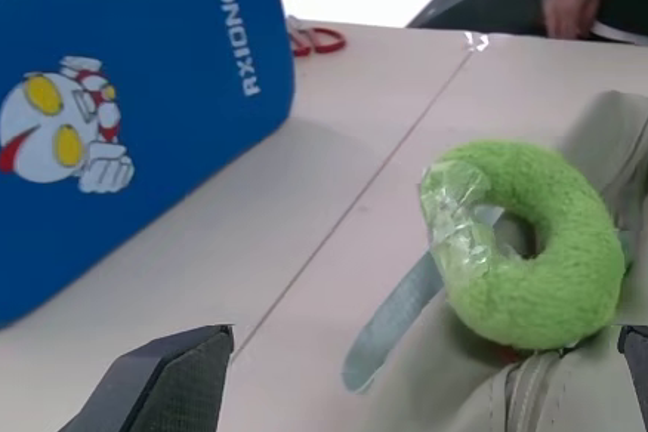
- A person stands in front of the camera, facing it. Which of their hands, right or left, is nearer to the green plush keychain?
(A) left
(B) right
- A
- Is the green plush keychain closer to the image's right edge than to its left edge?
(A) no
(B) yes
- B
